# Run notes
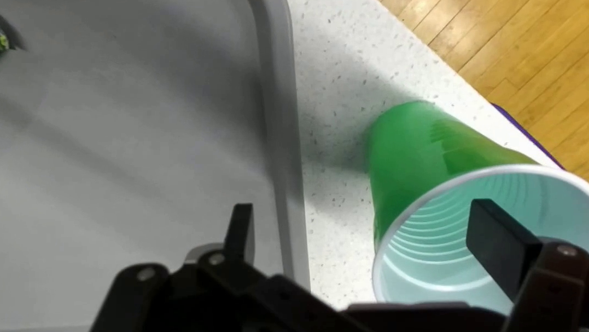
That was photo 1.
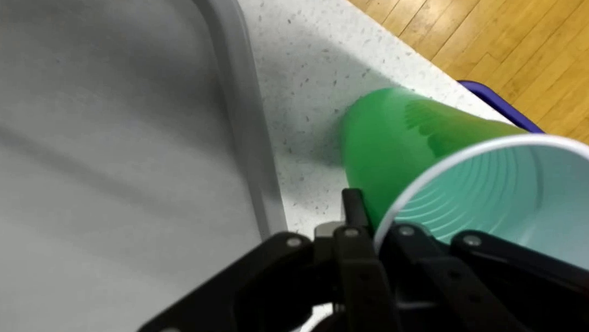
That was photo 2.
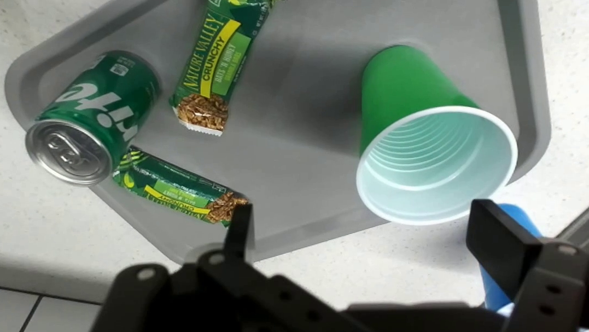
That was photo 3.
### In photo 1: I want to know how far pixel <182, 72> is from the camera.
Seen from the camera, pixel <182, 72> lies at a depth of 23.8 centimeters.

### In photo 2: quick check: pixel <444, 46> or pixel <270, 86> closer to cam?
Of pixel <444, 46> and pixel <270, 86>, nearest the camera position is pixel <270, 86>.

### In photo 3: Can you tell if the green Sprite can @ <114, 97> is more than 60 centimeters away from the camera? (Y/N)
N

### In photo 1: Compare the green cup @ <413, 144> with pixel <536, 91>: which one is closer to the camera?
Looking at the green cup @ <413, 144> and pixel <536, 91>, what sits nearer the lens is the green cup @ <413, 144>.

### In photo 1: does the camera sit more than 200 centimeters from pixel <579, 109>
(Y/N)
N

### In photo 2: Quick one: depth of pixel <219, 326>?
Relative to the camera, pixel <219, 326> sits at a depth of 8.6 centimeters.

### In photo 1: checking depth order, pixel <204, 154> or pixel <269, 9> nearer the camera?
For pixel <204, 154> versus pixel <269, 9>, closer to the camera is pixel <269, 9>.

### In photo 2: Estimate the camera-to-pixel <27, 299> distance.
The distance between the lens and pixel <27, 299> is 28.3 centimeters.

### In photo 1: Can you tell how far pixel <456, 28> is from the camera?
Pixel <456, 28> is at a depth of 106.7 centimeters.

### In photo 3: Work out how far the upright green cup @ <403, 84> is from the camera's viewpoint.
The z-distance from the camera to the upright green cup @ <403, 84> is 24.8 centimeters.

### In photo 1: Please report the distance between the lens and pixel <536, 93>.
Relative to the camera, pixel <536, 93> sits at a depth of 115.0 centimeters.

